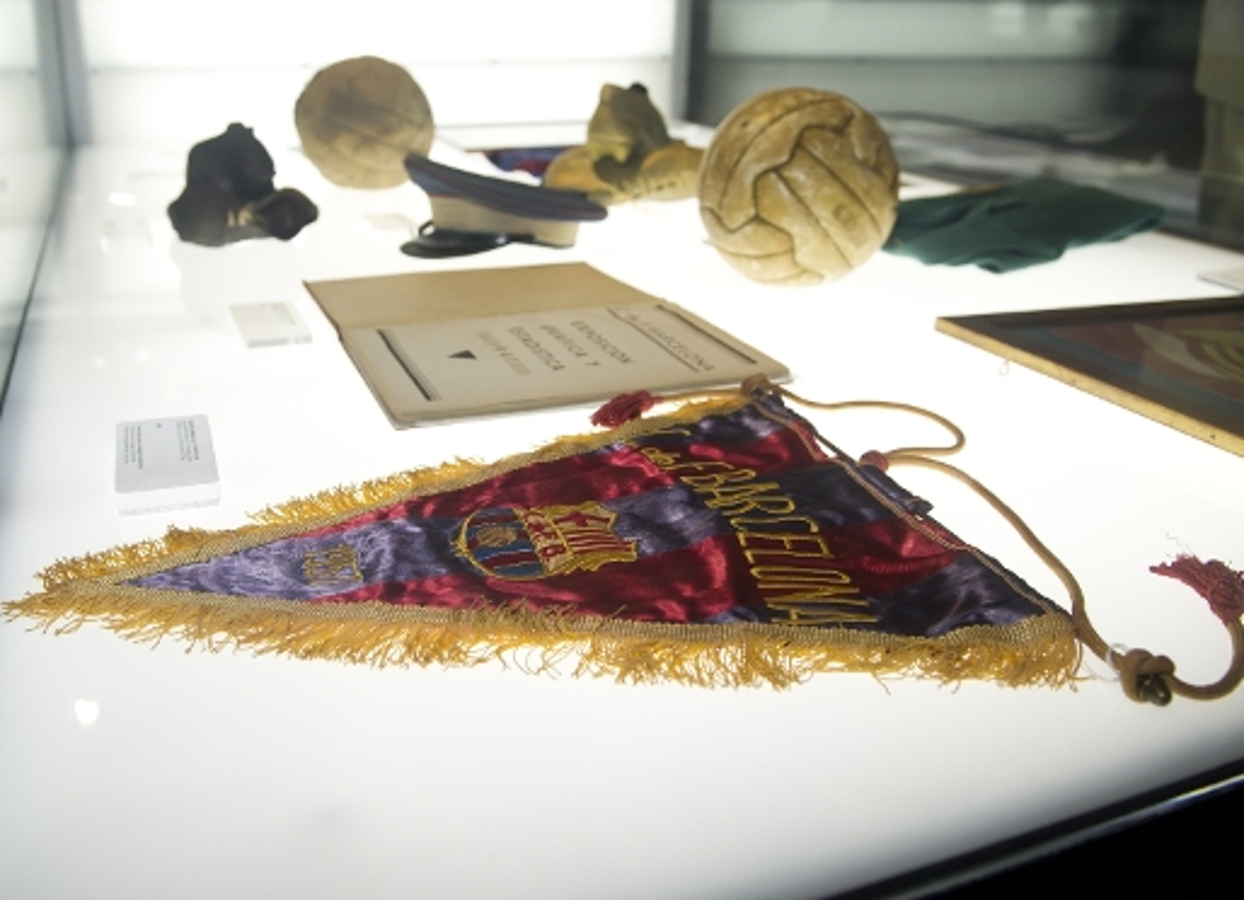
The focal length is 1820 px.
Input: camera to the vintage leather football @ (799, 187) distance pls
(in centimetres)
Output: about 182.2 cm
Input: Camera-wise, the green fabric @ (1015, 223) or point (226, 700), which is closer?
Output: point (226, 700)
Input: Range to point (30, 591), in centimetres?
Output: about 125.6 cm
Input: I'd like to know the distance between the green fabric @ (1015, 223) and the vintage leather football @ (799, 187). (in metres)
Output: about 0.463 m
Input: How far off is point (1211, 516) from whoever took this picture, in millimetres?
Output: about 1388 mm
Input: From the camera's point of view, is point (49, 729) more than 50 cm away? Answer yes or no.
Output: yes
